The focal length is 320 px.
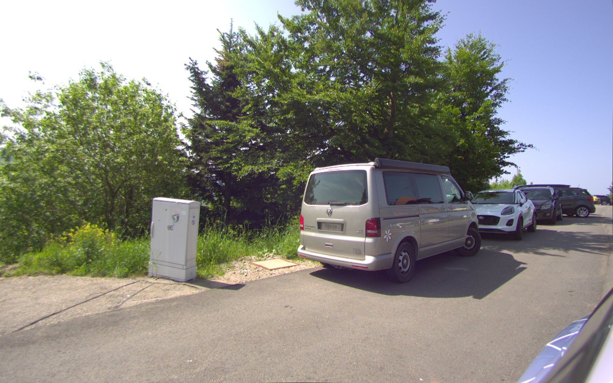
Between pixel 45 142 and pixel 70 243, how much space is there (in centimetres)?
446

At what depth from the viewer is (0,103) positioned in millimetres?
9992

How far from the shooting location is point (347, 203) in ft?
16.7

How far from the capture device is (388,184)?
509 centimetres

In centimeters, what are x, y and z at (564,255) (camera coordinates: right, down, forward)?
(580, 145, 701)

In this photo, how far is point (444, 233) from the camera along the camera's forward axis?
6.13 metres

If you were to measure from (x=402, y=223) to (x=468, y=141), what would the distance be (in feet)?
40.1

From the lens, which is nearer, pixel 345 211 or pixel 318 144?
pixel 345 211

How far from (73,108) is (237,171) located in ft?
15.5

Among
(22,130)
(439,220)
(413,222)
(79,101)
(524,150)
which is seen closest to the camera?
(413,222)

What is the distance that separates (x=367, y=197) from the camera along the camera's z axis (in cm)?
484

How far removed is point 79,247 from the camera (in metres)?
6.10

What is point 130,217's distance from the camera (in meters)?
8.75

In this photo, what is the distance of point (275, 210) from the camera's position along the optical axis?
12.4 m

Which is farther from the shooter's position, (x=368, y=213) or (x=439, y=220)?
(x=439, y=220)

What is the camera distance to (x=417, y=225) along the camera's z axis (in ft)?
17.8

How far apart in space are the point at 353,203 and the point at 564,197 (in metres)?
18.5

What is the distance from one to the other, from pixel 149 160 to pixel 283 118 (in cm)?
442

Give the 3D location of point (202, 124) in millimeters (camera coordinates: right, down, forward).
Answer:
(-3784, -2295, 12004)

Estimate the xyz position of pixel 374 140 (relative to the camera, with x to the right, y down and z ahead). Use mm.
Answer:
(2138, -1349, 9347)

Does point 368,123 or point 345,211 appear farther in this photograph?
point 368,123

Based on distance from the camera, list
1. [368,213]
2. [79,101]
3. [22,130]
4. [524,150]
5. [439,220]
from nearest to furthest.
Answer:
[368,213]
[439,220]
[79,101]
[22,130]
[524,150]

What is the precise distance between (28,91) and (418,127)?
13.2 m
